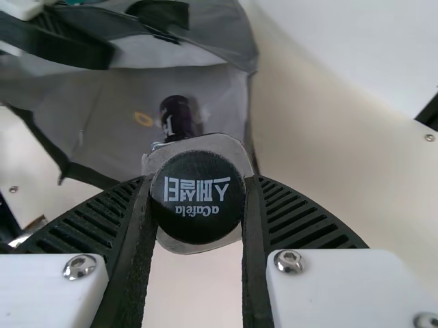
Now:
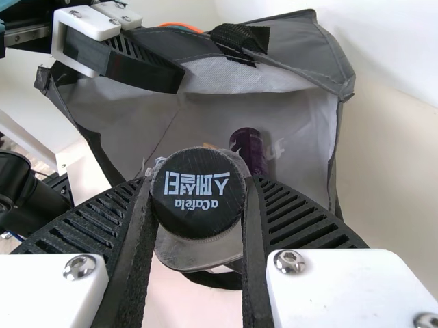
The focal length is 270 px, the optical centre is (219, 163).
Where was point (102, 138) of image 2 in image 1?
[36, 116]
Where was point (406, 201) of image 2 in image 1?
[307, 150]
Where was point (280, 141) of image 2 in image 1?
[207, 106]
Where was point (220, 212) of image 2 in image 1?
moved
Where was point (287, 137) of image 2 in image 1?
[212, 102]
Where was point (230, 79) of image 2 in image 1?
[158, 55]
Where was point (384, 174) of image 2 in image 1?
[291, 129]
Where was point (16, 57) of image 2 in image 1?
out of view
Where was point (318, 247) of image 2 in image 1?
on the gripper
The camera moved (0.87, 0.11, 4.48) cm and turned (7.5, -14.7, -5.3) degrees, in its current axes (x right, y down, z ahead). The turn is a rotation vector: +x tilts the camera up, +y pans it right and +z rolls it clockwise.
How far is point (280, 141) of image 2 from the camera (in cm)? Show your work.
Same point in image 1: (207, 106)
Lens distortion: small
Without the rotation = (207, 106) rotated by (-7.5, 14.7, 5.3) degrees = (280, 144)
Disparity in y = 144 - 141 = 3 px, too small to triangulate
Depth ~ 45.2 cm
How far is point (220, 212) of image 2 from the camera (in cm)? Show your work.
Same point in image 1: it moved, so can't triangulate
Depth ~ 10.4 cm
